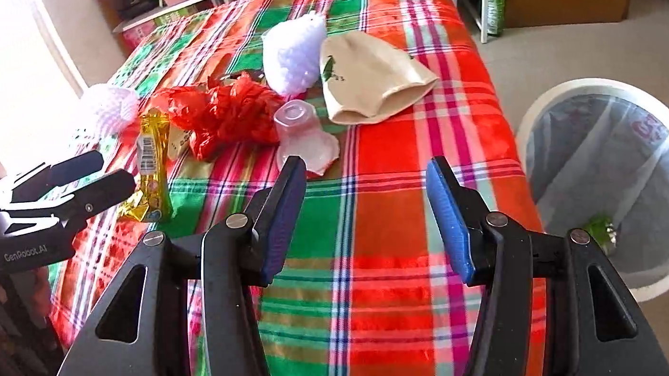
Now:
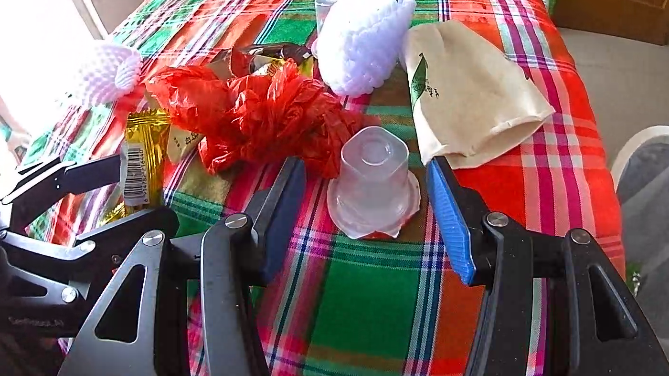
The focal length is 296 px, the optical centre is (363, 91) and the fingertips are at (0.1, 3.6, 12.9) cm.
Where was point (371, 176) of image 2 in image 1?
[291, 125]
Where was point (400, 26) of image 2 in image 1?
[316, 41]
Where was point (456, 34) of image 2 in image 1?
[356, 38]
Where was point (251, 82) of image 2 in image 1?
[221, 89]
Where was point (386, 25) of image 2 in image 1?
[304, 42]
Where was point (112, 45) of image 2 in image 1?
[114, 87]
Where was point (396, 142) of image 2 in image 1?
[308, 106]
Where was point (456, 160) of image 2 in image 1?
[359, 119]
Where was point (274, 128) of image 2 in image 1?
[236, 112]
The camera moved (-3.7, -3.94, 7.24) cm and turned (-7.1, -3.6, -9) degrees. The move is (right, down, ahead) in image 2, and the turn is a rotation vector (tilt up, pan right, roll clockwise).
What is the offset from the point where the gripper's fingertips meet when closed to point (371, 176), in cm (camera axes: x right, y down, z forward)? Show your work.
Same point in image 1: (291, 125)
Lens distortion: small
With the camera's turn undone = (291, 125) rotated by (7.1, 3.6, 9) degrees = (309, 78)
Shift in y = 78 - 176 = -98 px
Pixels from centre = 78 - 91 = -13 px
Depth = (focal length * move down - pixels from centre * move ahead) / shift = (296 * (-3.94) - (-13) * 7.24) / (-98) = (-1166.24 - (-94.12)) / (-98) = -1072.12 / (-98) = 10.9 cm
Right of the camera = (x - centre x) * depth / focal length = (371 - 363) * 10.9 / 296 = 0.3 cm
Down from the camera = (y - centre y) * depth / focal length = (176 - 91) * 10.9 / 296 = 3.1 cm
Offset = (right, down, depth) - fingertips = (0.3, 3.1, 10.9) - (0.1, 3.6, 12.9) = (0.2, -0.5, -2.0) cm
Between the fingers? yes
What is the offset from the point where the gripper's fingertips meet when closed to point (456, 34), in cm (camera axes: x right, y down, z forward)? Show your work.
Same point in image 1: (356, 38)
Lens distortion: small
With the camera's turn undone = (356, 38) rotated by (7.1, 3.6, 9) degrees = (386, 0)
Shift in x = 386 - 456 = -70 px
Pixels from centre = 386 - 363 = 23 px
Depth = (focal length * move right - pixels from centre * move ahead) / shift = (296 * (-3.7) - 23 * 7.24) / (-70) = (-1095.2 - 166.52) / (-70) = -1261.72 / (-70) = 18.0 cm
Right of the camera ~ 6.0 cm
Down from the camera ~ -3.7 cm
Offset = (right, down, depth) - fingertips = (6.0, -3.7, 18.0) - (0.1, 3.6, 12.9) = (5.9, -7.3, 5.1) cm
Between the fingers? no
